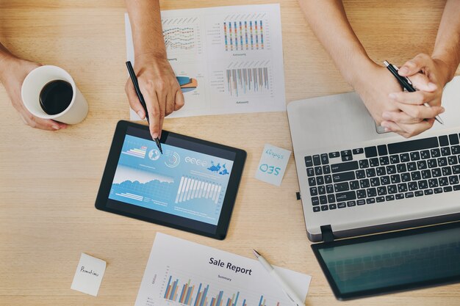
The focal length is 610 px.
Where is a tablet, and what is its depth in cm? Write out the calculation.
Position in the image: (170, 180)
Edges: (106, 166), (235, 194)
Span in the image = √((235 − 106)² + (194 − 166)²) = 132 px
Real span ≈ 23.4 cm
Depth = focal length × real span / span in the image = 610 × 23.4 / 132 = 108.1 cm
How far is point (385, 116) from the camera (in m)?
0.967
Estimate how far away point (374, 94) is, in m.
0.985
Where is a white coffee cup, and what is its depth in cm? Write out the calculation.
Position in the image: (37, 87)
Edges: (26, 77), (85, 117)
Span in the image = √((85 − 26)² + (117 − 77)²) = 71 px
Real span ≈ 12.0 cm
Depth = focal length × real span / span in the image = 610 × 12.0 / 71 = 103.1 cm
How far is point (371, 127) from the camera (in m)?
1.040
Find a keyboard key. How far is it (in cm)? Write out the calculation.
Position in the image: (413, 145)
Edges: (388, 149), (437, 141)
Span in the image = √((437 − 388)² + (149 − 141)²) = 50 px
Real span ≈ 8.4 cm
Depth = focal length × real span / span in the image = 610 × 8.4 / 50 = 102.5 cm
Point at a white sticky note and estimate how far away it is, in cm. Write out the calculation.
Position in the image: (88, 274)
Edges: (84, 293), (93, 257)
Span in the image = √((93 − 84)² + (293 − 257)²) = 37 px
Real span ≈ 6.5 cm
Depth = focal length × real span / span in the image = 610 × 6.5 / 37 = 107.2 cm
